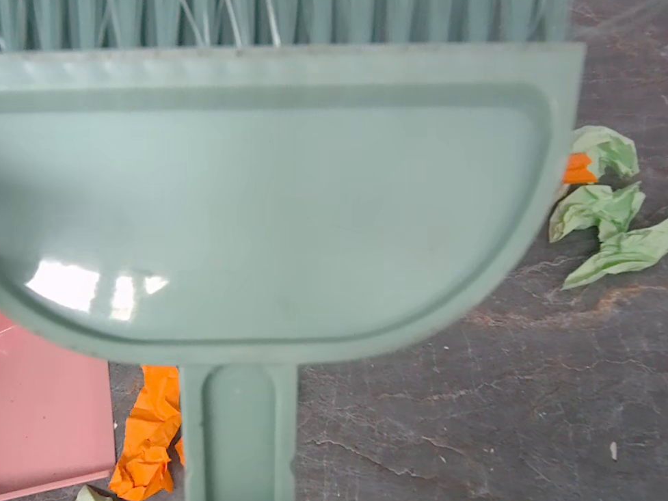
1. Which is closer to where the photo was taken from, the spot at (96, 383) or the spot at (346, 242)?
The spot at (346, 242).
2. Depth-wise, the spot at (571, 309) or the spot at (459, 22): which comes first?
The spot at (459, 22).
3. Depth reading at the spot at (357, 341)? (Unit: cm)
Roughly 8.8cm.
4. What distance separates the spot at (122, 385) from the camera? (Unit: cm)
Roughly 30.7cm.
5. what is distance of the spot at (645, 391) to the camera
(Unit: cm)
Roughly 30.5cm.
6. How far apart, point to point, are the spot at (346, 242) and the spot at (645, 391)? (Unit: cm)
Roughly 29.0cm.
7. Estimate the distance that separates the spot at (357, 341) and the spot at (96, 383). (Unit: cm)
Roughly 29.1cm.
